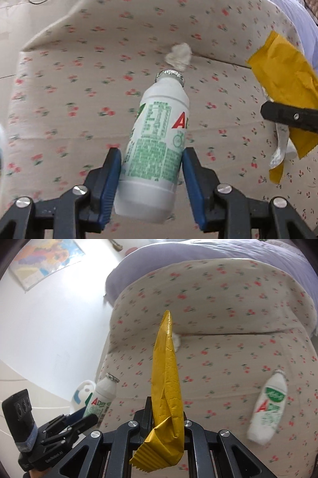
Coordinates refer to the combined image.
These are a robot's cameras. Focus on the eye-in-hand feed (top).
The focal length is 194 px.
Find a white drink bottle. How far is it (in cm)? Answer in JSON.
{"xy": [155, 146], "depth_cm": 11.4}
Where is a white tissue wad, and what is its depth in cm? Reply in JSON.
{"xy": [179, 54], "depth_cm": 29.3}
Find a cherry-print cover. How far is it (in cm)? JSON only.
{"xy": [108, 70], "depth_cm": 26.4}
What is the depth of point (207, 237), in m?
0.170
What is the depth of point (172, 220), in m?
0.175
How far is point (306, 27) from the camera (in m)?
0.508
